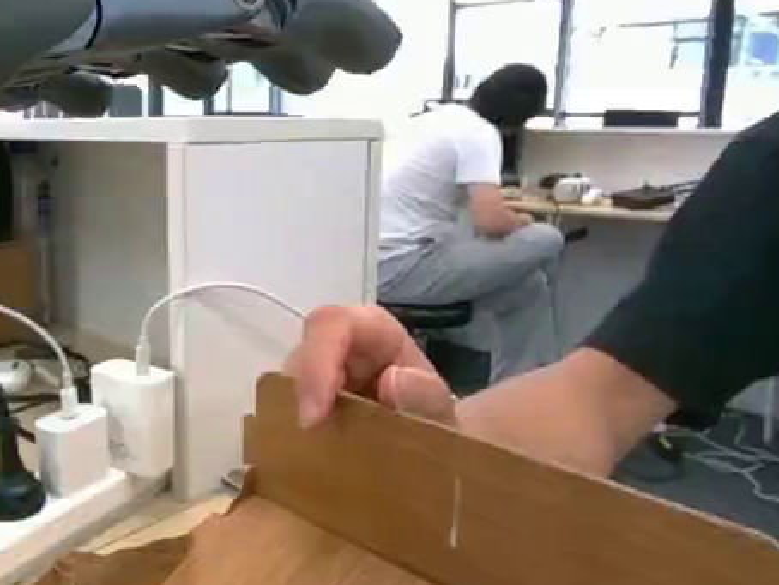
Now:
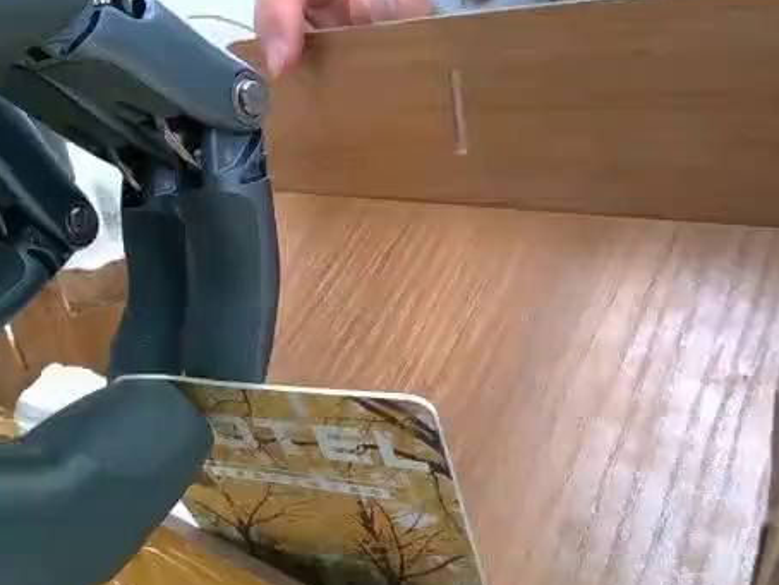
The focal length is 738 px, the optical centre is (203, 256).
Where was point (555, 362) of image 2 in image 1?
out of view
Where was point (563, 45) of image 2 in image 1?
[552, 499]
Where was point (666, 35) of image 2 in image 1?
[637, 528]
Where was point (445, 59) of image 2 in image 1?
[451, 465]
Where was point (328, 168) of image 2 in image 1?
[330, 506]
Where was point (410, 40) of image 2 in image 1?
[425, 438]
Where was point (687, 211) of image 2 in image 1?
out of view
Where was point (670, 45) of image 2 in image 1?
[639, 537]
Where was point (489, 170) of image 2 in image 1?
[472, 569]
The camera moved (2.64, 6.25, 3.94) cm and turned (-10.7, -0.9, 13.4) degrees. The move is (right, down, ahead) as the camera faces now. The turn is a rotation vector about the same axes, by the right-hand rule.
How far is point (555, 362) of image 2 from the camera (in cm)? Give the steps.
In image 1: out of view, so can't triangulate
Depth: about 18.0 cm
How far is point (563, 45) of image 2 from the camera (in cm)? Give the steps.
In image 1: (552, 499)
Lens distortion: small
Without the rotation = (552, 499) rotated by (10.7, 0.9, -13.4) degrees = (585, 271)
Shift in y = 271 - 45 = 226 px
Pixels from centre = 271 - 256 = 15 px
Depth = (focal length * move down - pixels from centre * move ahead) / shift = (738 * 6.25 - 15 * 3.94) / 226 = (4612.5 - 59.1) / 226 = 4553.4 / 226 = 20.1 cm
